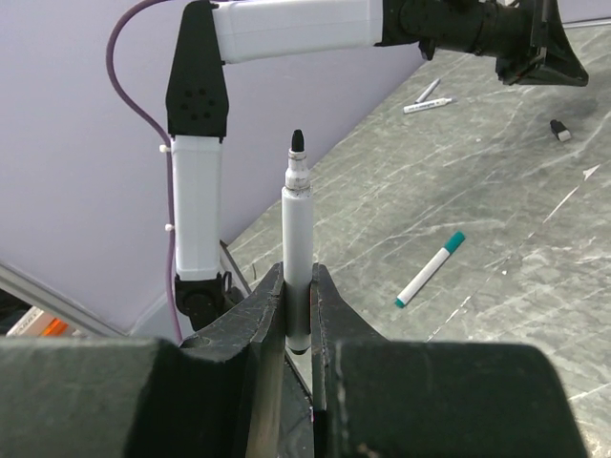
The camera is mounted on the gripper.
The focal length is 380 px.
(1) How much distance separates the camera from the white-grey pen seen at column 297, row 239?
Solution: 4.5 in
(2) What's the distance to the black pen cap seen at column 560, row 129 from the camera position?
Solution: 19.1 in
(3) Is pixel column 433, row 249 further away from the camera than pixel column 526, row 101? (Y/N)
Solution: N
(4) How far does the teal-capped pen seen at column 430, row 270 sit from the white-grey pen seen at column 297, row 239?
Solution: 15.0 in
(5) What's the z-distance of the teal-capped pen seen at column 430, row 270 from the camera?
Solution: 18.2 in
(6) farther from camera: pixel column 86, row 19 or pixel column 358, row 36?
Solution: pixel column 86, row 19
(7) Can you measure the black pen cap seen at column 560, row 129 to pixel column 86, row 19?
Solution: 29.1 in
